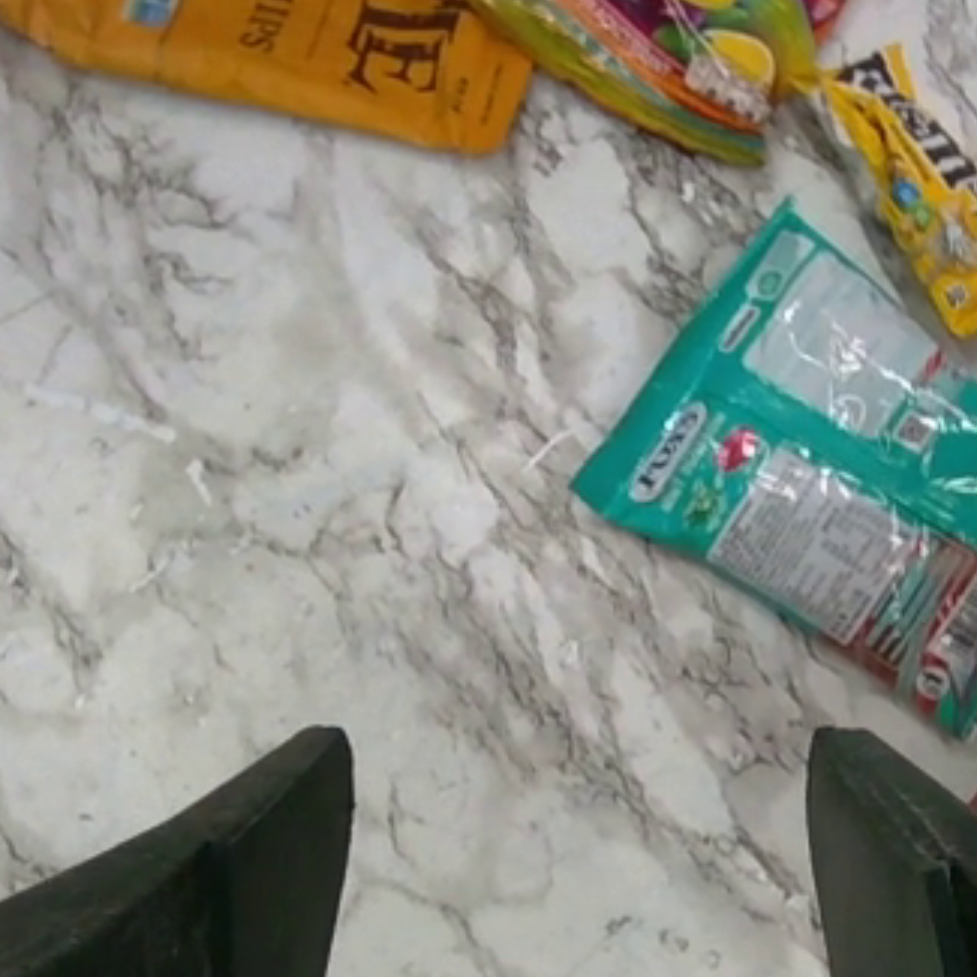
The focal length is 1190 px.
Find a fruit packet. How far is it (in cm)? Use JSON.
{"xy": [966, 238], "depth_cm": 44.1}
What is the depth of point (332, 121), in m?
0.468
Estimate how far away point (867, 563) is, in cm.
41.7
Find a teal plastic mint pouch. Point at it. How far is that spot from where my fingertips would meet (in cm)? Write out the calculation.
Where the fingertips would meet: pixel (579, 749), depth ≈ 14.9 cm
Teal plastic mint pouch: pixel (804, 446), depth ≈ 42.3 cm
Ahead = object depth − fingertip depth = 42.3 − 14.9 = 27.4 cm
Right of the fingertips ≈ 6.8 cm
Down from the fingertips ≈ -7.4 cm
Distance = √(ahead² + right² + down²) = √(27.4² + 6.8² + (-7.4)²) = 29.2 cm
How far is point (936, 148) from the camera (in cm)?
45.0
